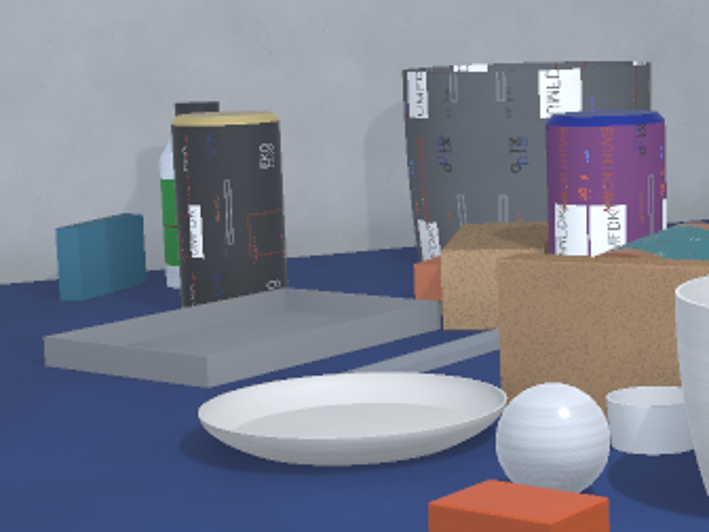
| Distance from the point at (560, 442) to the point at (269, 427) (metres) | 0.184 meters |
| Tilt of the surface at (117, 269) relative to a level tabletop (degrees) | 90 degrees |
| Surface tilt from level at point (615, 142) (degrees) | 90 degrees |
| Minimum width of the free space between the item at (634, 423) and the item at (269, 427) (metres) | 0.044 meters |
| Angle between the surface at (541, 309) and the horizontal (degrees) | 90 degrees |
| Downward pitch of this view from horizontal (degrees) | 8 degrees |
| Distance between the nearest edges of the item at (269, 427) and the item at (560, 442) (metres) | 0.047 meters |
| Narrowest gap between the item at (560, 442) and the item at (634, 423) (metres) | 0.049 meters |
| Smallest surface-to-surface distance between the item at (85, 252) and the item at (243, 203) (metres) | 0.085 meters |
